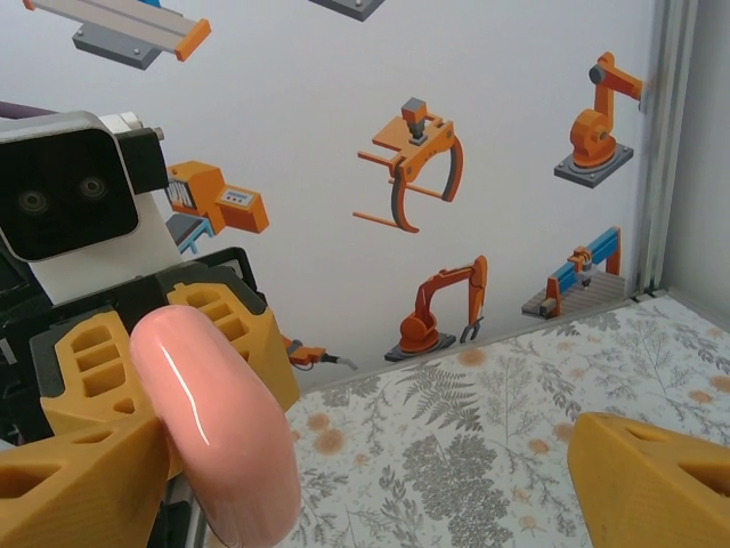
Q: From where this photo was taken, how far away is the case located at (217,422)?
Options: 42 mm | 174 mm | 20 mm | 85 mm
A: 85 mm
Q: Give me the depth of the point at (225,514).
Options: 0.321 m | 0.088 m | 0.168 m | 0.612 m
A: 0.088 m
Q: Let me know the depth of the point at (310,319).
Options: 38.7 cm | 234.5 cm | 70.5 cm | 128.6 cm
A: 70.5 cm
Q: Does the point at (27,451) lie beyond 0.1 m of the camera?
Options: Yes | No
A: No
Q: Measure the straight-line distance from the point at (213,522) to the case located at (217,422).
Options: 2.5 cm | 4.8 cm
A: 2.5 cm
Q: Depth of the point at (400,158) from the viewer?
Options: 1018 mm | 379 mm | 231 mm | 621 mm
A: 621 mm
